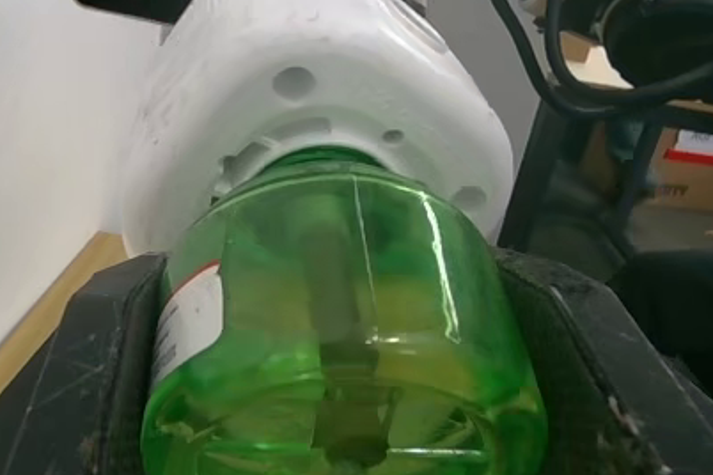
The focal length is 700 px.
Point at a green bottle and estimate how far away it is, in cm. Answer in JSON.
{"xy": [344, 403], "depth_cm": 6.7}
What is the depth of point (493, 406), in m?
0.067
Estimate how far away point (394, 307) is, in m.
0.068
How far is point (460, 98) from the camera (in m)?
0.099
